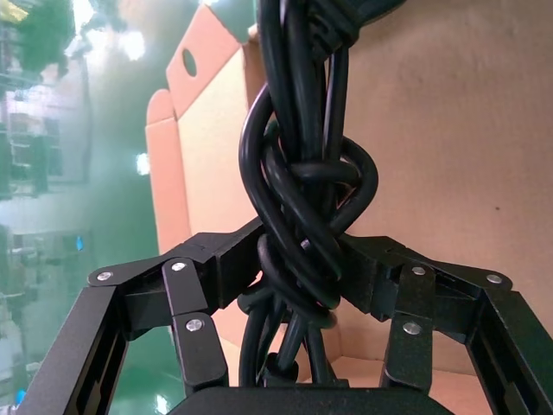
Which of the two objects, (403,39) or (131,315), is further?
(403,39)

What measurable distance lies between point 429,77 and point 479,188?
0.067m

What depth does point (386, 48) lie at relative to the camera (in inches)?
8.82

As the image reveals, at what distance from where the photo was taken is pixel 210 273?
0.126 metres

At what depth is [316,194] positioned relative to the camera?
136 mm

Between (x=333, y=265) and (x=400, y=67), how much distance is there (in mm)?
144

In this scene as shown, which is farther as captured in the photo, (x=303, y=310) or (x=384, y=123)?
(x=384, y=123)

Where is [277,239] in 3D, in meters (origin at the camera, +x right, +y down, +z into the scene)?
(0.000, 0.011, 0.129)

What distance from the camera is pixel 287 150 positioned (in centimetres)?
13.1

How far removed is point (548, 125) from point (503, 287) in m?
0.108

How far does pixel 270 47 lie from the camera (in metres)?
0.119

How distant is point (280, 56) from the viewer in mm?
120

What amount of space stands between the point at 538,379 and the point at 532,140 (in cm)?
13.8

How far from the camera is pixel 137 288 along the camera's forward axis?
0.378 feet

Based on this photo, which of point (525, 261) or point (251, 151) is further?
point (525, 261)

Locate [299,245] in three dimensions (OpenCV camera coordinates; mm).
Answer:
(8, 13, 131)

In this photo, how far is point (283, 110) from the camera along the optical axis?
125 mm

